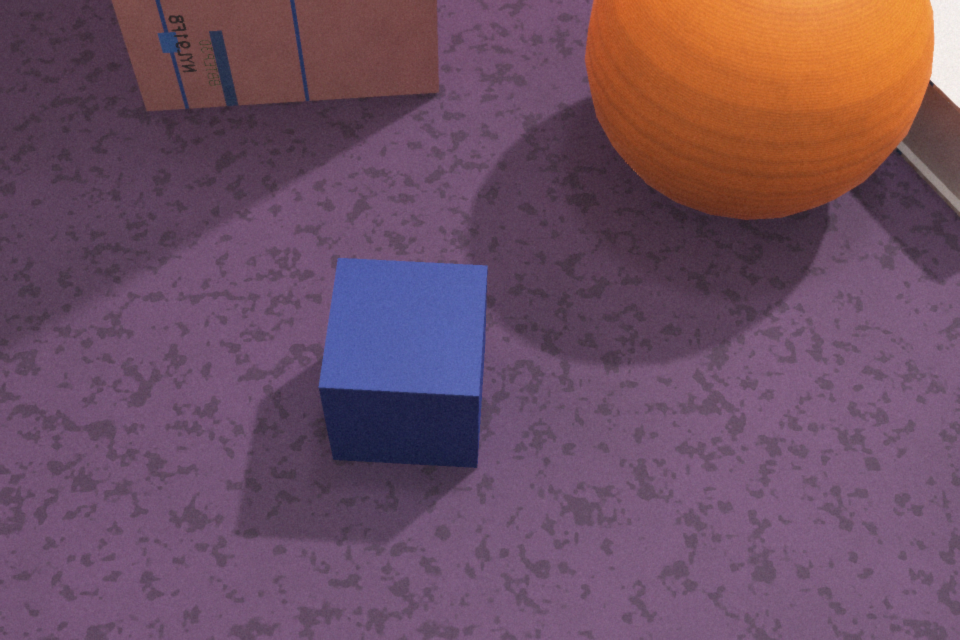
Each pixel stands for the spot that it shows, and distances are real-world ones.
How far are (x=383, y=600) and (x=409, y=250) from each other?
7.2 centimetres

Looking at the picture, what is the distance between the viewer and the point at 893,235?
242mm

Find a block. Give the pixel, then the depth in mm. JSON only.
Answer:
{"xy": [405, 362], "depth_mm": 195}

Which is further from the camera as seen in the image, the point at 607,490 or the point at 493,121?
the point at 493,121

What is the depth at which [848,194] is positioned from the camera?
248 millimetres

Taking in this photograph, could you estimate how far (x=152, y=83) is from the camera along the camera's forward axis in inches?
9.87

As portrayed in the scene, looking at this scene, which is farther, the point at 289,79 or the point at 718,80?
the point at 289,79

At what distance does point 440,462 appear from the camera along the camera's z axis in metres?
0.212

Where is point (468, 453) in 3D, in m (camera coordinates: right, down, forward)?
(-0.002, 0.023, 0.208)

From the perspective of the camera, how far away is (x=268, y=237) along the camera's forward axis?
0.240 metres

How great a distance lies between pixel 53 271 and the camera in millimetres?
235

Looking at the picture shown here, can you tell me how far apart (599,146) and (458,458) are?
3.18 inches

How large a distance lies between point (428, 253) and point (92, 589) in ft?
0.290

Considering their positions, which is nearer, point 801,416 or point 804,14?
point 804,14

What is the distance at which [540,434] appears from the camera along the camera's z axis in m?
0.217

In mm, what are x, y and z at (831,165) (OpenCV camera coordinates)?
(61, -27, 210)

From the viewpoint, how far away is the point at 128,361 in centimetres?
22.4

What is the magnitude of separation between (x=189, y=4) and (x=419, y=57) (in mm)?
48
